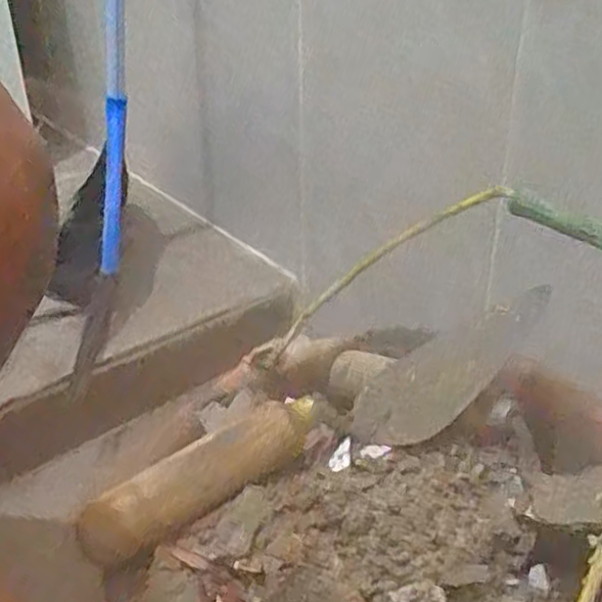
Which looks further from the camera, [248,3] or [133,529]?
[248,3]

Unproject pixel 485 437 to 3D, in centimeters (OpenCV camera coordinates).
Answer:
(10.0, 7.4, 38.8)

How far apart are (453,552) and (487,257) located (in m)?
0.274

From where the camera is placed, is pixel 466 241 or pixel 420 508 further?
pixel 466 241

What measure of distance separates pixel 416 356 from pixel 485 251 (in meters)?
0.145

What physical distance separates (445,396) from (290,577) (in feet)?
0.417

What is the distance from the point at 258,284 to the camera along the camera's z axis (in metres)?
0.828

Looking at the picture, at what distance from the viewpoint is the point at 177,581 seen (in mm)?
333

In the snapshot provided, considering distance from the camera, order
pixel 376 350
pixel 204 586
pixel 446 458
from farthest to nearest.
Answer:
pixel 376 350
pixel 446 458
pixel 204 586

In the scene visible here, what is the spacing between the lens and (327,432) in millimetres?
388

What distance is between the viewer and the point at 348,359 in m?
0.471

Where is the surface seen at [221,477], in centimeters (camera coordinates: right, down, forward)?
(-3.9, 8.6, 35.2)

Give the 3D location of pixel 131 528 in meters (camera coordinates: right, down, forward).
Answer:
(-0.080, 0.108, 0.340)

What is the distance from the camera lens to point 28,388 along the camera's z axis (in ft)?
2.146

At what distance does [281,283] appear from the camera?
2.738 ft

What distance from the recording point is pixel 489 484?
0.375m

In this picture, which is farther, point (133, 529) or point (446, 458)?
point (446, 458)

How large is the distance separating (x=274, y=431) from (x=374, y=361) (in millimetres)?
116

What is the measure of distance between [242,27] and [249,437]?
1.795 ft

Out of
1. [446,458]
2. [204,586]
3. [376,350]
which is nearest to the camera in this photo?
[204,586]

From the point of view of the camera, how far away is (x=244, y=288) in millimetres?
812

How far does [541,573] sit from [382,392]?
4.93 inches

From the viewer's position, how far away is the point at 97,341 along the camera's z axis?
716 mm
